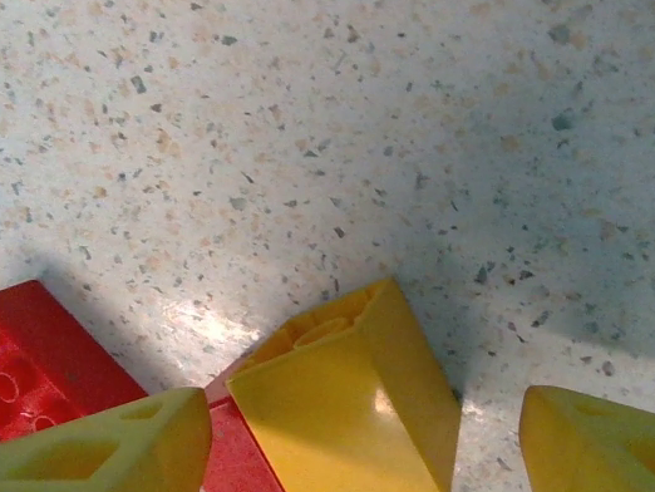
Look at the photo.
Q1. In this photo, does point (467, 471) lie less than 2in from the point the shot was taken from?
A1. no

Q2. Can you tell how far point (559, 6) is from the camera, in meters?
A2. Estimated at 0.092m.

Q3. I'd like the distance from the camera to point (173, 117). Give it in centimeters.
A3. About 12.6cm.

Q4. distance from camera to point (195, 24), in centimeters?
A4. 11.8cm or so.

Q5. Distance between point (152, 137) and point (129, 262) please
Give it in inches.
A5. Around 1.4in, point to point.

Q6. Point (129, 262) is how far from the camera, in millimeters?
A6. Its depth is about 142mm.

